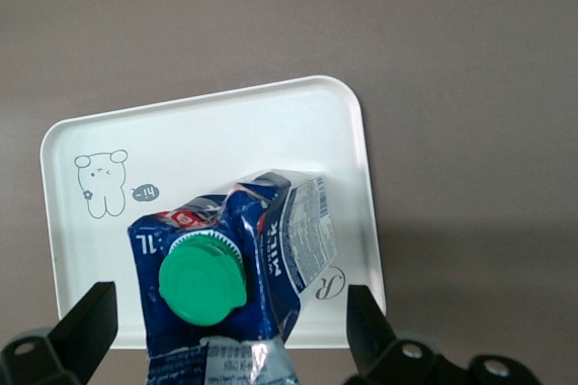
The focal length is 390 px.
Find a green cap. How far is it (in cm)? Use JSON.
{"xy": [201, 277], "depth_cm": 14.0}
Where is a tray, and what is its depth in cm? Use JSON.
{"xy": [154, 156], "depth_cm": 36.5}
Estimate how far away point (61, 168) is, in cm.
39.2
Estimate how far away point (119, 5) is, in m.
0.38
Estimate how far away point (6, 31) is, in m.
0.41
